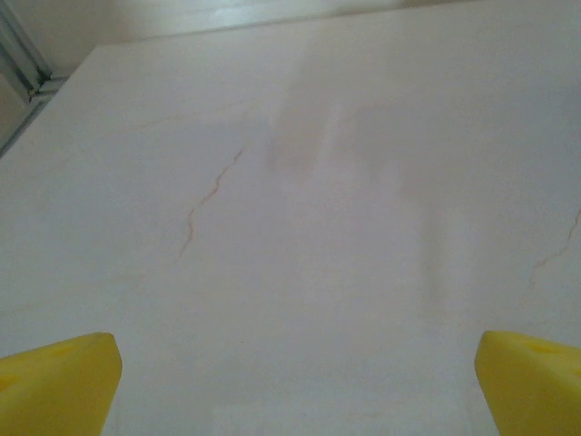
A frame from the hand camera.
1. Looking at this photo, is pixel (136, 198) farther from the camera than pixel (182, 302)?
Yes
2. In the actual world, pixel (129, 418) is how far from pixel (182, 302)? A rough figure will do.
5 cm
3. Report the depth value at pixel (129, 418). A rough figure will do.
15 cm
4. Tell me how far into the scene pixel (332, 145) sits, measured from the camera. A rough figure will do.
25 cm
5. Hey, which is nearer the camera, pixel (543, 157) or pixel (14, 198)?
Pixel (543, 157)
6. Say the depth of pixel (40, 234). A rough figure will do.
23 cm
